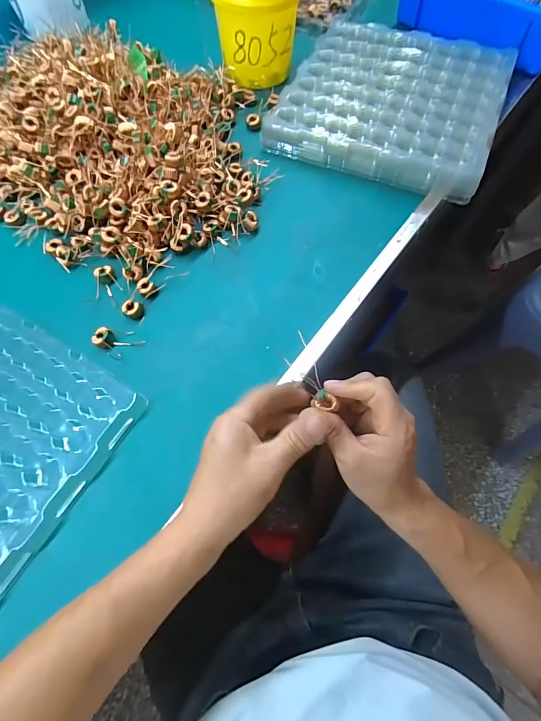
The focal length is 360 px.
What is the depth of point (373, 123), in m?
0.49
